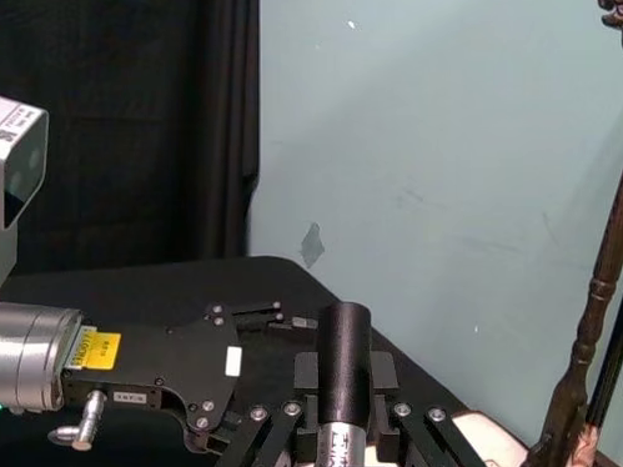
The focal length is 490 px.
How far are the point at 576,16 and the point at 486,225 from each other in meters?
0.195

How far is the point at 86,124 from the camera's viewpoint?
80.4 centimetres

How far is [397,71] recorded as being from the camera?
578 mm

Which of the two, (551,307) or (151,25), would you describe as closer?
(551,307)

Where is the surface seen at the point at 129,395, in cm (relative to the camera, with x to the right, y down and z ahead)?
(-10.5, 9.3, 28.7)

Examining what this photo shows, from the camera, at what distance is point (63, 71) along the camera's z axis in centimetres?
75.8

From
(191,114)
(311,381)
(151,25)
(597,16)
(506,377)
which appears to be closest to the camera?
(311,381)

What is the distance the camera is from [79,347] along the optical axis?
29.3cm

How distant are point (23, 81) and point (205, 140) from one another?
29.9 cm

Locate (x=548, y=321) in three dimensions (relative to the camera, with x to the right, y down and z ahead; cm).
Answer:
(20.6, 7.6, 42.1)

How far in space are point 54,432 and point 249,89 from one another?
0.723 m

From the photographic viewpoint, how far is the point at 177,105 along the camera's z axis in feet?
2.915

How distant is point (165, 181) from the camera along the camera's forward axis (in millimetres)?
921

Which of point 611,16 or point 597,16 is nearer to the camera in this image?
point 611,16

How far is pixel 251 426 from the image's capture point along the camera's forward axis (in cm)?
14.0

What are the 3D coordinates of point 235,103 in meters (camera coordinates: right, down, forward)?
(-0.138, -0.237, 0.885)

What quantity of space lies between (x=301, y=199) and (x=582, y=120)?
0.469 m

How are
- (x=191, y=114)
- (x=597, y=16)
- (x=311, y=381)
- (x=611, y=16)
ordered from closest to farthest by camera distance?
(x=311, y=381) → (x=611, y=16) → (x=597, y=16) → (x=191, y=114)

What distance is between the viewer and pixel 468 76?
0.487 meters

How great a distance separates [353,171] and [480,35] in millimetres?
247

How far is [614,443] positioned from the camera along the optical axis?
37.5 centimetres

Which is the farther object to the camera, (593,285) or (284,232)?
(284,232)

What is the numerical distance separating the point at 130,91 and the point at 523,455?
2.531 ft
